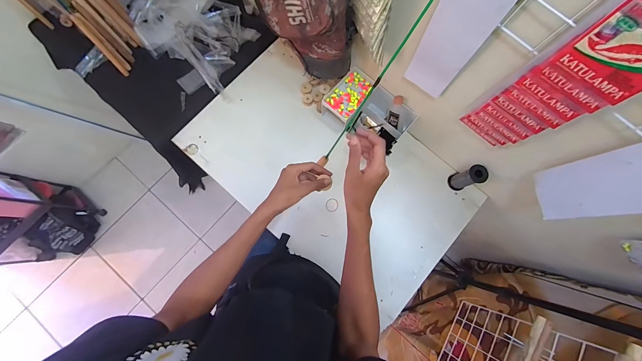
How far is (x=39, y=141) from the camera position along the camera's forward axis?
3.714ft

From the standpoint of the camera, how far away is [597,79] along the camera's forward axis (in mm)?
345

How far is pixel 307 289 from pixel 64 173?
1441mm

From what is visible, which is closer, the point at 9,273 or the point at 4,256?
the point at 4,256

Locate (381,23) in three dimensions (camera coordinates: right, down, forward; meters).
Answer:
(0.109, -0.287, 0.490)

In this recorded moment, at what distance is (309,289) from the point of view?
54.1 centimetres

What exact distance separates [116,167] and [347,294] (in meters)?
1.521

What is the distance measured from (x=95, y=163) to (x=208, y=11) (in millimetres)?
1078

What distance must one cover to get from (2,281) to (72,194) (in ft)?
1.847

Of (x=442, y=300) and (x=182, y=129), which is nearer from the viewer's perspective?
(x=182, y=129)

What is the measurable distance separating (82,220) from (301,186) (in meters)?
1.378

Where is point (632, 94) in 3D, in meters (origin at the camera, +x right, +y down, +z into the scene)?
(0.386, -0.107, 0.335)

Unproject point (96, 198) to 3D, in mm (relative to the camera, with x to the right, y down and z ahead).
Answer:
(-1165, 93, 1398)

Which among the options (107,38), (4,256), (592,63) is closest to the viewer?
(592,63)

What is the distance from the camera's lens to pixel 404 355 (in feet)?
3.677

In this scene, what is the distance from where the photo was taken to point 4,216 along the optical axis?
40.33 inches

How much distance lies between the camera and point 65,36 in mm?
904

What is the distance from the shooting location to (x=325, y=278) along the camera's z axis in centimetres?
64.2

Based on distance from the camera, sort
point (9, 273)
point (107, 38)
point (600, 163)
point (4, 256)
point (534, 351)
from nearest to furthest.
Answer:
point (600, 163) < point (534, 351) < point (107, 38) < point (4, 256) < point (9, 273)

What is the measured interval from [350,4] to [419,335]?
121.3 centimetres

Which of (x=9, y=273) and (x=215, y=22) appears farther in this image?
(x=9, y=273)

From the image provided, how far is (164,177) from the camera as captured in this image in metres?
1.433

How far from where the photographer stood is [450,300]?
1165mm
